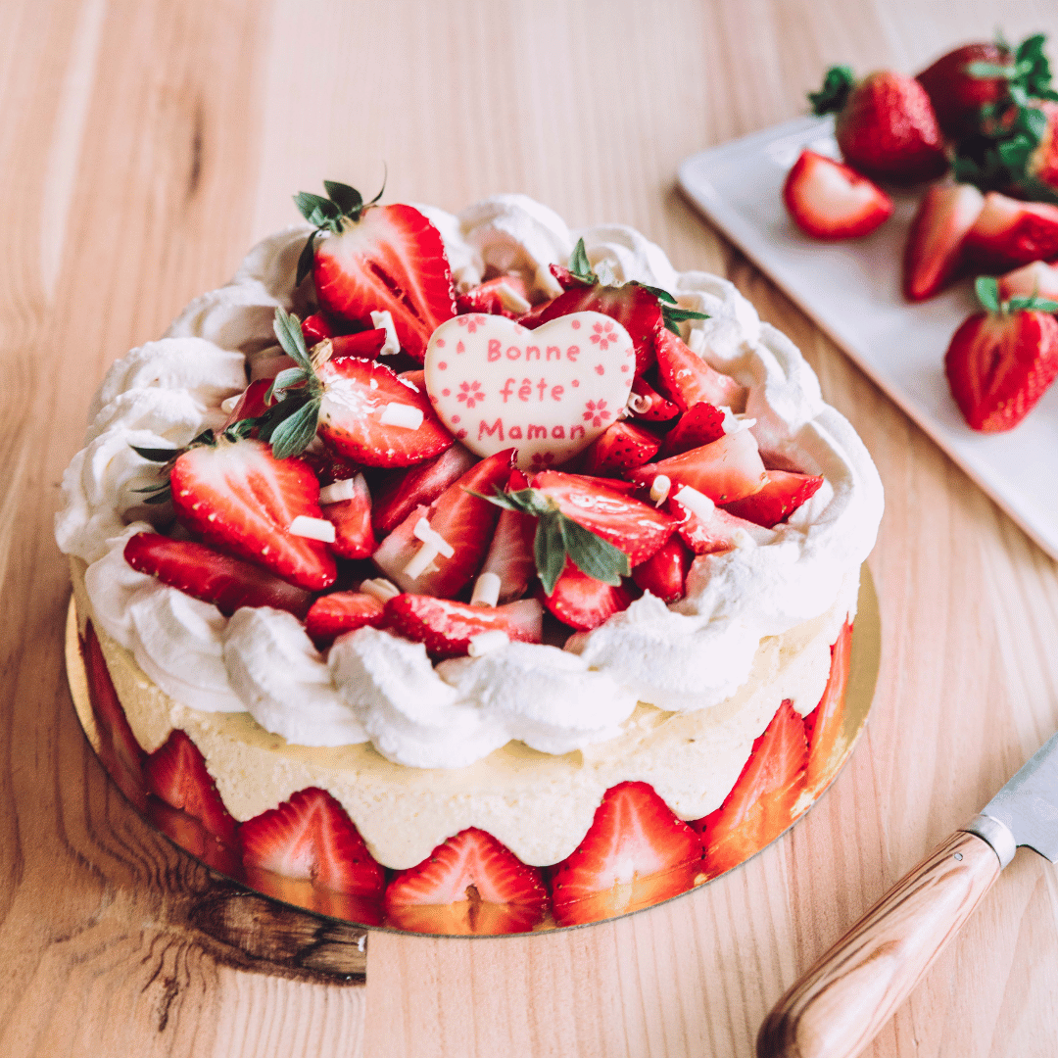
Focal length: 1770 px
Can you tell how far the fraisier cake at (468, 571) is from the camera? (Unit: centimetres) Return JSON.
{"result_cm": 42.1}
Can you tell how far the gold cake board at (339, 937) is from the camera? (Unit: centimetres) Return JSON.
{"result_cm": 43.4}
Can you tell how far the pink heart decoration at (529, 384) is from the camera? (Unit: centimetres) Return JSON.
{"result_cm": 43.6}
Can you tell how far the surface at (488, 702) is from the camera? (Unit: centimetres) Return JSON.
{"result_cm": 39.2}
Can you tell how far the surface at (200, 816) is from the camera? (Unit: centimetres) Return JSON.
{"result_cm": 44.0}
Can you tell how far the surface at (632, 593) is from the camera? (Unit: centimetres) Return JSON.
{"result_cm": 42.0}
